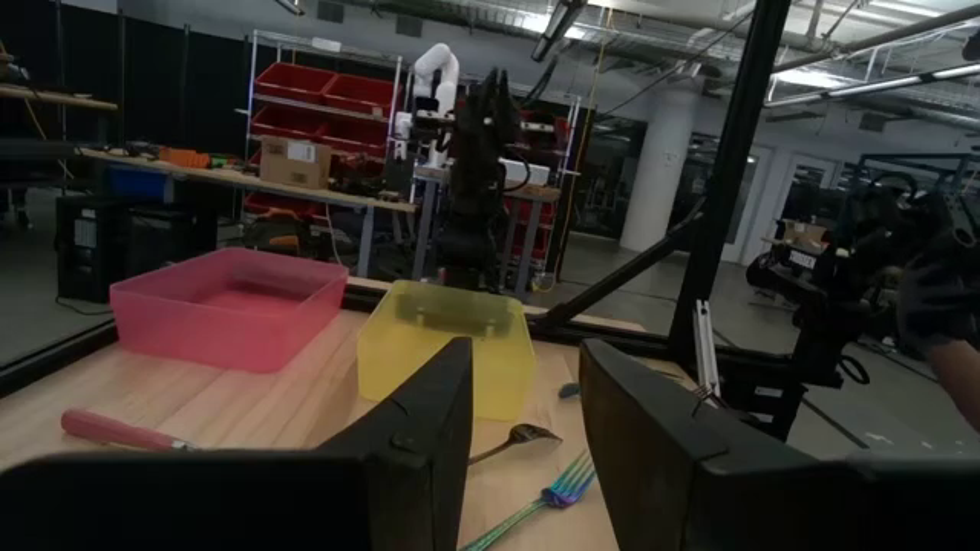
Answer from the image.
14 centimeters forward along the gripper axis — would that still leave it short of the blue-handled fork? yes
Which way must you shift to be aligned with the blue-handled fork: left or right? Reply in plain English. The blue-handled fork? right.
